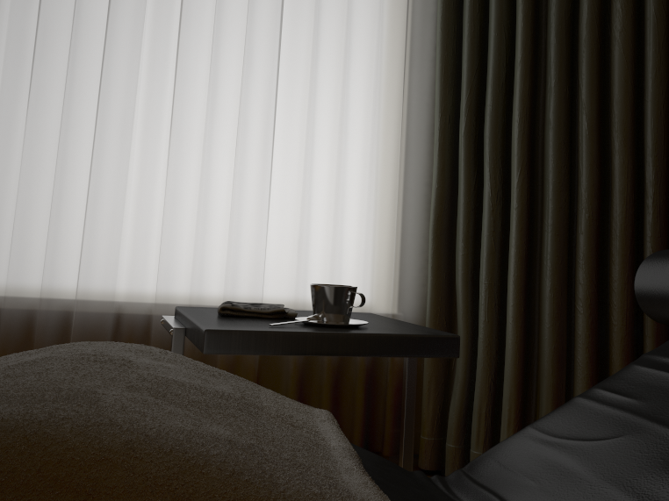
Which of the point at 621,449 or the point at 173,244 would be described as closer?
the point at 621,449

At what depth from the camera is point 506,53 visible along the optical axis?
7.75 ft

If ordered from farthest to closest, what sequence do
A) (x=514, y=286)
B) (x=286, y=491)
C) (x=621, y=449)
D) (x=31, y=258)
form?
(x=31, y=258)
(x=514, y=286)
(x=621, y=449)
(x=286, y=491)

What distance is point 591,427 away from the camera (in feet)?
3.91

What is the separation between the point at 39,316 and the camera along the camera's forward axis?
2394mm

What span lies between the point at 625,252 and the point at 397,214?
2.43 feet

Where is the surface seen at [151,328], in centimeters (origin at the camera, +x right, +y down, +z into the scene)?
(-57, 24, 249)

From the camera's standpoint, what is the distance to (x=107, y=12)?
2.46 metres

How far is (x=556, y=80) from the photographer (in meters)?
2.24

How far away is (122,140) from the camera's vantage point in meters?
2.44

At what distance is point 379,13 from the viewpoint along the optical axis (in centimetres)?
255

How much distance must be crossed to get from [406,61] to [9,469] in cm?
214

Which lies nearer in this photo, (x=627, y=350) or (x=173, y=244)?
(x=627, y=350)

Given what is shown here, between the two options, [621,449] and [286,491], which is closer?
[286,491]

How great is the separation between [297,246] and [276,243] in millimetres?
70

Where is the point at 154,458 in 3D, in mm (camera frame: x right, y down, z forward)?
(-151, 174, 685)

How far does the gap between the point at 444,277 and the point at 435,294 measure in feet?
0.20

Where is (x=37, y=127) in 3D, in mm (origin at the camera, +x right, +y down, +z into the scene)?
(-927, -383, 2409)

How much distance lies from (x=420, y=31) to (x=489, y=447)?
135cm

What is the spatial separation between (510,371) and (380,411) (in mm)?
517

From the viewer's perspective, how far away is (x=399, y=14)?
2.60 meters

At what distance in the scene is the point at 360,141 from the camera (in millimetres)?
2584

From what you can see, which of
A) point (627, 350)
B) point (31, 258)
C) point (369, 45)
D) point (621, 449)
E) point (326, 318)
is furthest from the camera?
point (369, 45)
